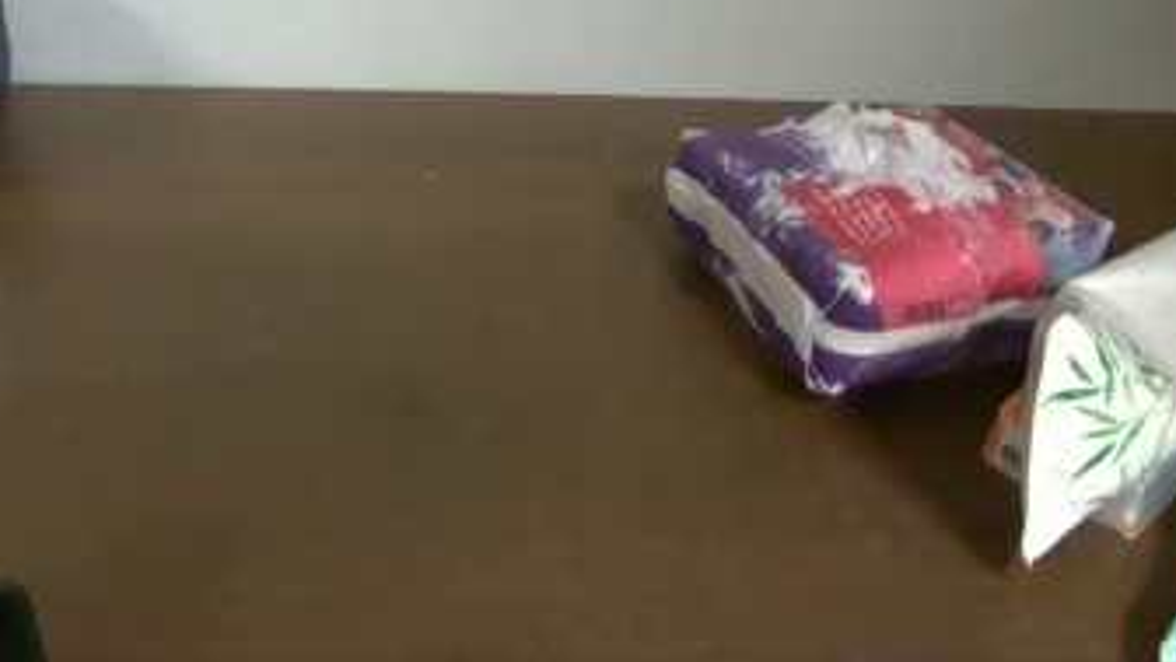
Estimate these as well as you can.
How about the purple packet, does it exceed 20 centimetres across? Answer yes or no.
no
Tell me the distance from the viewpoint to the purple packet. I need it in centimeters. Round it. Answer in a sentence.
The depth at the purple packet is 39 centimetres.
